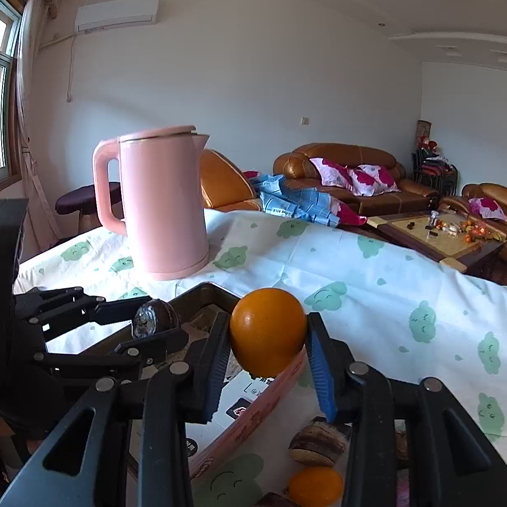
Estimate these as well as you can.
Operator: Suppose the picture is mirrored top-to-bottom. Is the pink kettle then to the right or left of the orange seen at <269, 321>?
Robot: left
Operator: After a left-right flip of the picture, where would the orange seen at <269, 321> sit relative to the pink kettle: left or right?
Robot: left
Operator: If the camera can't move and both are equally far away, which of the pink kettle or the orange seen at <269, 321> would need a more wide-angle setting to fill the picture?
Robot: the pink kettle
